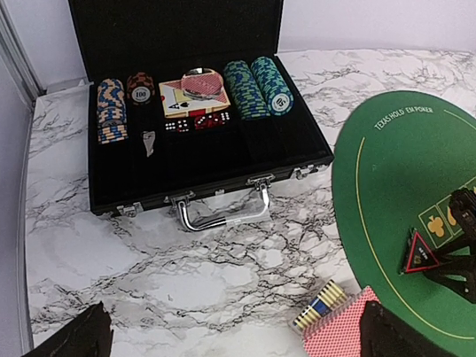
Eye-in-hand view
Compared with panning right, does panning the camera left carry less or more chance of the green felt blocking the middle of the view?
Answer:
Less
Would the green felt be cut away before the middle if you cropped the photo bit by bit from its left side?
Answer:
No
